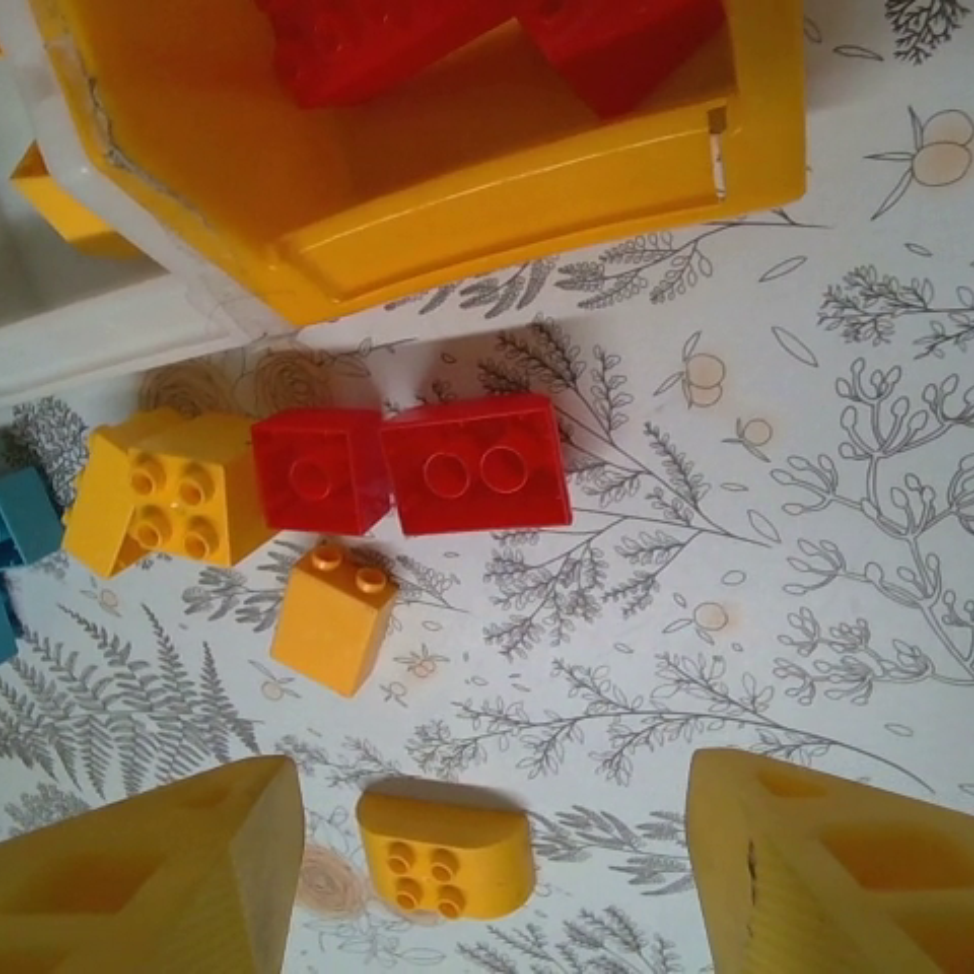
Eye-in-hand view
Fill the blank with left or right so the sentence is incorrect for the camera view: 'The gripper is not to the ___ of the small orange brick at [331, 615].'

right

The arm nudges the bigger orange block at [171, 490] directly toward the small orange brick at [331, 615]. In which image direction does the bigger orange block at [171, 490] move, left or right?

right

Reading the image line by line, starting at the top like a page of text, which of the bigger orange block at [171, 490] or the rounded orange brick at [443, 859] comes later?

the rounded orange brick

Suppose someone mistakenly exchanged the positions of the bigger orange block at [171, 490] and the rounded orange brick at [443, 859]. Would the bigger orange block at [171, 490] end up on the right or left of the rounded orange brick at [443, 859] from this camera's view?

right

